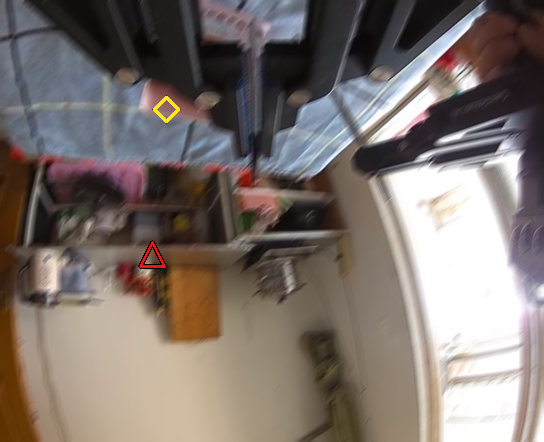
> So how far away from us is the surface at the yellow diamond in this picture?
Roughly 25.5cm.
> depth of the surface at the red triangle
Roughly 114.9cm.
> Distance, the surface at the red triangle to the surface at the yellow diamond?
Roughly 104.2cm.
